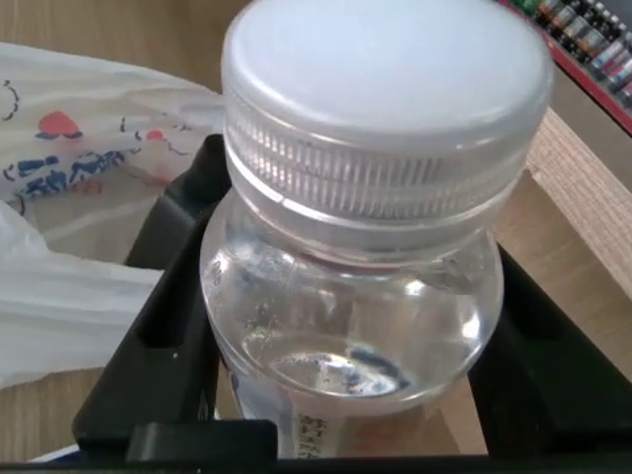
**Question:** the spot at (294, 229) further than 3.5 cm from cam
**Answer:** yep

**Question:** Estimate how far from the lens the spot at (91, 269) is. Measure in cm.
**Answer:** approx. 18.2 cm

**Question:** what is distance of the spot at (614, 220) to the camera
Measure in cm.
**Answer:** approx. 18.5 cm

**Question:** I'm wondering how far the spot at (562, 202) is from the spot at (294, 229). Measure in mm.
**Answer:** approx. 174 mm

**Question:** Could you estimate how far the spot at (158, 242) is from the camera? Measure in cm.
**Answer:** approx. 28.0 cm

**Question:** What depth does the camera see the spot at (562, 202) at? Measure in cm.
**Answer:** approx. 19.8 cm

